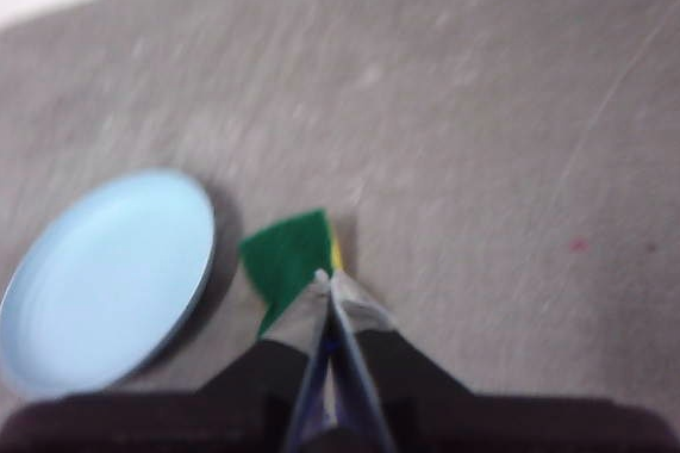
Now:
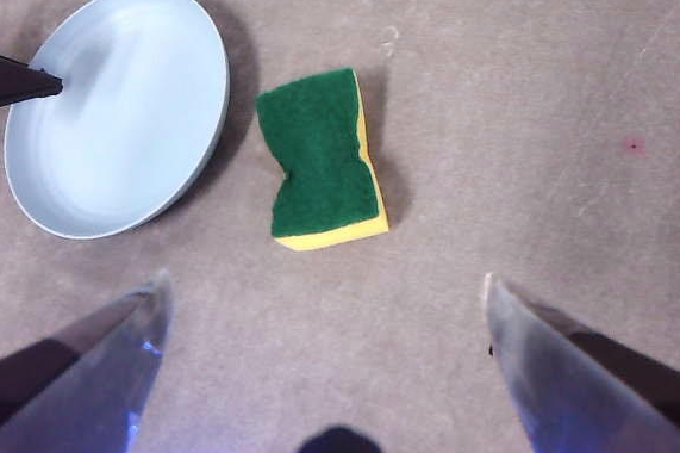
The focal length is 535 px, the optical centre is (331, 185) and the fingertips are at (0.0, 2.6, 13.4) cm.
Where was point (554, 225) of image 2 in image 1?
[525, 322]
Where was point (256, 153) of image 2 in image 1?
[241, 298]
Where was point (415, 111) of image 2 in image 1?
[383, 242]
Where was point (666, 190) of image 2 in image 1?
[616, 277]
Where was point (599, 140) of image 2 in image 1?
[548, 244]
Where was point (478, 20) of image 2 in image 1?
[426, 169]
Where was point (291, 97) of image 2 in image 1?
[270, 239]
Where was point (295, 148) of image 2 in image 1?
[276, 280]
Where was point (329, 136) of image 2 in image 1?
[306, 265]
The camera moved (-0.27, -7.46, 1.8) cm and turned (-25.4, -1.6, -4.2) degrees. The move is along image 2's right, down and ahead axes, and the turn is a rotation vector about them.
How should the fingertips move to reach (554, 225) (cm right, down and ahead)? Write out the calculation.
Same point in image 1: (525, 322)
Lens distortion: small
Corrected for the turn = (525, 322) rotated by (25.4, 1.6, 4.2) degrees = (537, 95)
Parallax in y = 95 - 225 = -130 px
Pixels from centre = 95 - 185 = -90 px
Depth = (focal length * move down - pixels from centre * move ahead) / parallax = (535 * (-7.46) - (-90) * 1.8) / (-130) = (-3991.1 - (-162)) / (-130) = -3829.1 / (-130) = 29.5 cm
Right of the camera = (x - centre x) * depth / focal length = (554 - 331) * 29.5 / 535 = 12.3 cm
Down from the camera = (y - centre y) * depth / focal length = (225 - 185) * 29.5 / 535 = 2.2 cm
Offset = (right, down, depth) - fingertips = (12.3, 2.2, 29.5) - (0.0, 2.6, 13.4) = (12.3, -0.4, 16.1) cm
Between the fingers? no
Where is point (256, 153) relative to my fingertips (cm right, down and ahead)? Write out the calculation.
Same point in image 1: (241, 298)
Lens distortion: small
Corrected for the turn = (241, 298) rotated by (25.4, 1.6, 4.2) degrees = (257, 51)
Parallax in y = 51 - 153 = -102 px
Pixels from centre = 51 - 185 = -134 px
Depth = (focal length * move down - pixels from centre * move ahead) / parallax = (535 * (-7.46) - (-134) * 1.8) / (-102) = (-3991.1 - (-241.2)) / (-102) = -3749.9 / (-102) = 36.8 cm
Right of the camera = (x - centre x) * depth / focal length = (256 - 331) * 36.8 / 535 = -5.2 cm
Down from the camera = (y - centre y) * depth / focal length = (153 - 185) * 36.8 / 535 = -2.2 cm
Offset = (right, down, depth) - fingertips = (-5.2, -2.2, 36.8) - (0.0, 2.6, 13.4) = (-5.2, -4.8, 23.4) cm
Between the fingers? no
